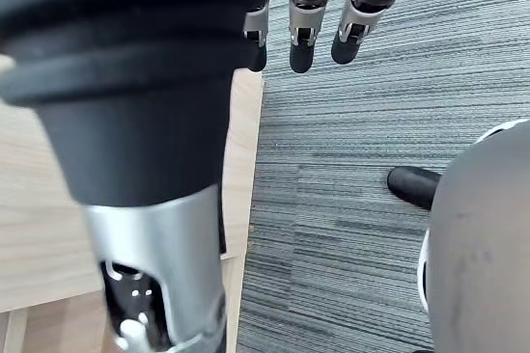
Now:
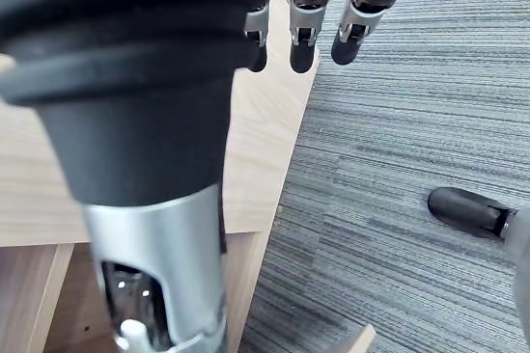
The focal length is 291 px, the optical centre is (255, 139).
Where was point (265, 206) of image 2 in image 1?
[238, 229]
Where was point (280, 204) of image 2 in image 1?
[251, 224]
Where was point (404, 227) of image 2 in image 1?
[368, 222]
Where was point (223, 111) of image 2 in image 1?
on the gripper
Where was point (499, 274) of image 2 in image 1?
hidden
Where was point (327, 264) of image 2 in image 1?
[305, 274]
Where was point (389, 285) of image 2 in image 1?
[365, 281]
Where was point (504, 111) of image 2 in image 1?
[432, 100]
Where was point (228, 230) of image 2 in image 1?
hidden
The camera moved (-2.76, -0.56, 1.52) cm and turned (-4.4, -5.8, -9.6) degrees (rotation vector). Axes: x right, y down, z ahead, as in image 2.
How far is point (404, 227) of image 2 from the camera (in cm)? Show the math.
Same point in image 1: (368, 222)
Lens distortion: small
With the camera's turn undone = (368, 222) rotated by (4.4, 5.8, 9.6) degrees = (386, 222)
Parallax in x = 386 - 404 = -18 px
Pixels from centre = 386 - 255 = 131 px
Depth = (focal length × move right - pixels from centre × move ahead) / parallax = (291 × (-2.76) - 131 × 1.52) / (-18) = (-803.16 - 199.12) / (-18) = -1002.28 / (-18) = 55.7 cm
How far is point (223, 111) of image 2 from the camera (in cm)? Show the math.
Same point in image 1: it moves with the camera, so can't triangulate
Estimated depth ≈ 6.6 cm
